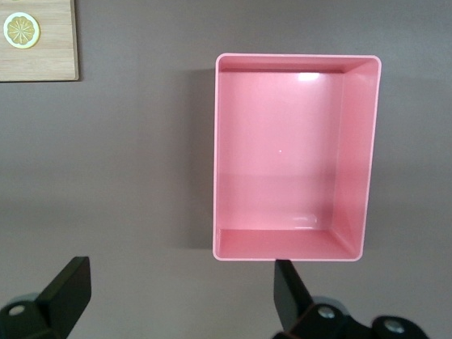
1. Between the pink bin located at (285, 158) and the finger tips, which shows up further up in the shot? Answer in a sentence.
The pink bin located at (285, 158) is further up in the shot.
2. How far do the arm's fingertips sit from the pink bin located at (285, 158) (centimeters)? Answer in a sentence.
Measured at the fingertips, my distance to the pink bin located at (285, 158) is 44.5 cm.
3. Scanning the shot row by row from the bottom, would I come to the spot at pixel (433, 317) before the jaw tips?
Yes.
